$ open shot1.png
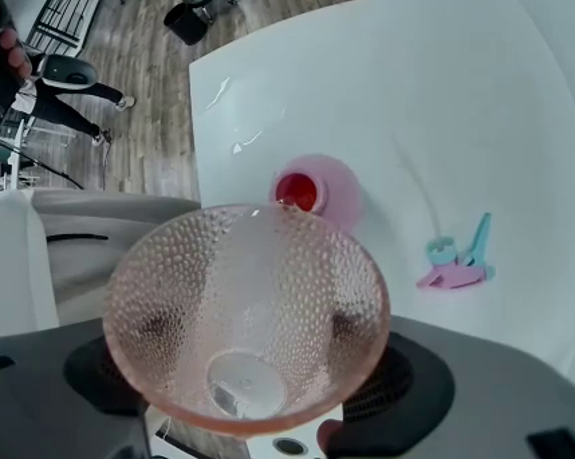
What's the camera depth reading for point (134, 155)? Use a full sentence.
Point (134, 155) is at a depth of 131.4 cm.
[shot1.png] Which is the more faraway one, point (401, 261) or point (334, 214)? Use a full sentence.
Of point (401, 261) and point (334, 214), the camera is farther from point (401, 261).
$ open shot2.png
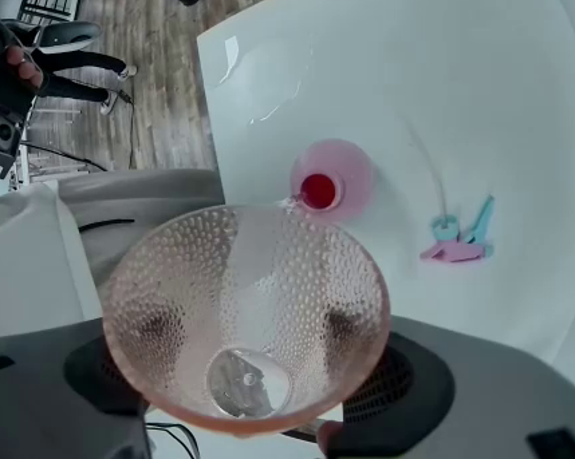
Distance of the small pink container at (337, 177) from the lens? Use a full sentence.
The range from the camera to the small pink container at (337, 177) is 11.4 cm.
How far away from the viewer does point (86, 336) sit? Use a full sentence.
Seen from the camera, point (86, 336) lies at a depth of 4.7 cm.
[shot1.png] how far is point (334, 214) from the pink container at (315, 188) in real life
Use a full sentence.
distance from the pink container at (315, 188) to point (334, 214) is roughly 2.3 cm
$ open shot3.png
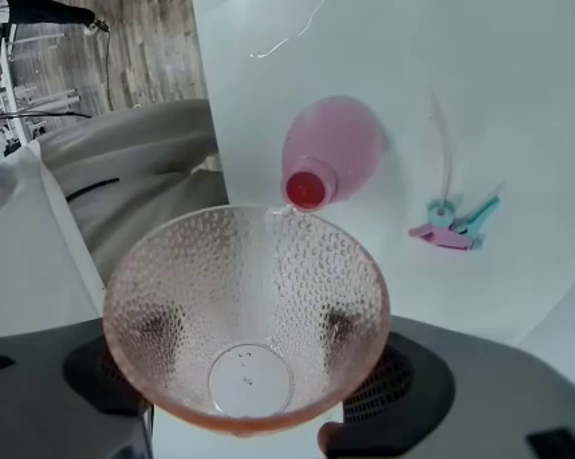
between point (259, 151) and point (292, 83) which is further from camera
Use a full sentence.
Depth comparison of point (259, 151) and point (292, 83): the farther is point (259, 151).
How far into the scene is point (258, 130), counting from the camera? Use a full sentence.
In this image, the depth of point (258, 130) is roughly 24.4 cm.
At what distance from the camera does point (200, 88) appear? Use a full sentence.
Point (200, 88) lies at roughly 95.7 cm from the camera.
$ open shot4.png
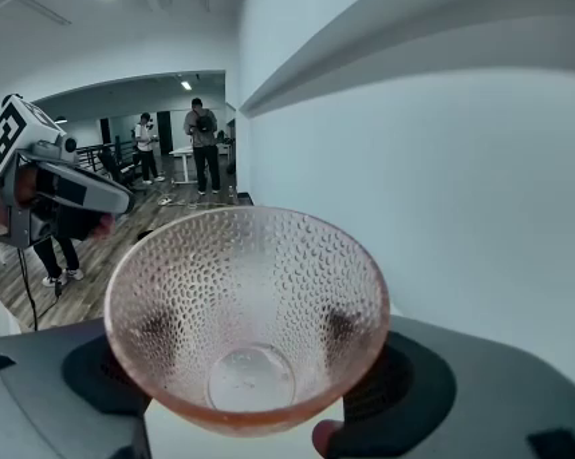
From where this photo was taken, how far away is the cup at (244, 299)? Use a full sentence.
Relative to the camera, the cup at (244, 299) sits at a depth of 11.5 cm.
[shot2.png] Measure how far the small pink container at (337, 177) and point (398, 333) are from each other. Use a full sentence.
Going straight from the small pink container at (337, 177) to point (398, 333) covers 8.2 cm.
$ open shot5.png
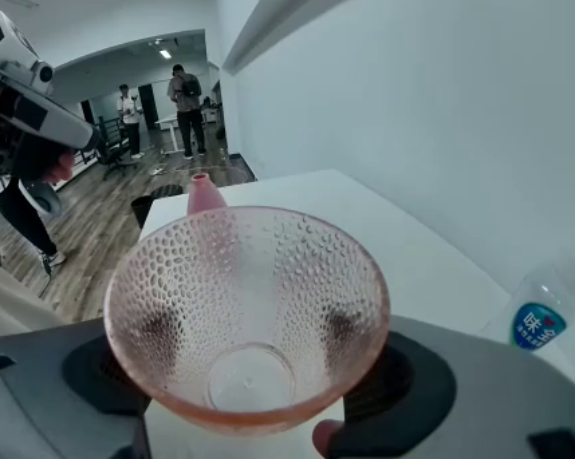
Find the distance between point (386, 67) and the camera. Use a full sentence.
Relative to the camera, point (386, 67) sits at a depth of 42.8 cm.
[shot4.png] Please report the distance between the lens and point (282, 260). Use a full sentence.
Along the camera's viewing axis, point (282, 260) is 11.3 cm out.
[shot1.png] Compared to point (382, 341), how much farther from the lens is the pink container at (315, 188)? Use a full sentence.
Along the viewing axis, the pink container at (315, 188) lies beyond point (382, 341) by 3.4 cm.
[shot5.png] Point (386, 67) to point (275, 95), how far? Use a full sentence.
The actual distance between point (386, 67) and point (275, 95) is close to 98.7 cm.
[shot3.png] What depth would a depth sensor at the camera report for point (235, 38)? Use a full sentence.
Judging by eye, point (235, 38) is 17.7 cm from the camera.
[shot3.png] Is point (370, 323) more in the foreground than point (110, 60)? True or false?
True.
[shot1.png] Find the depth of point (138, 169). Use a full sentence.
The distance from the camera to point (138, 169) is 131.2 cm.
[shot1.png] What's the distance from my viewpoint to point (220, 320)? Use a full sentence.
The camera sees point (220, 320) at a depth of 9.1 cm.
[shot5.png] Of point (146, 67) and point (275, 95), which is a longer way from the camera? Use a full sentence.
Comparing point (146, 67) with point (275, 95), the object at greater depth is point (146, 67).
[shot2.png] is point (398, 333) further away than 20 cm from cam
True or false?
False.
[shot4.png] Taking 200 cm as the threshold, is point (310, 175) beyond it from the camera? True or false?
False.
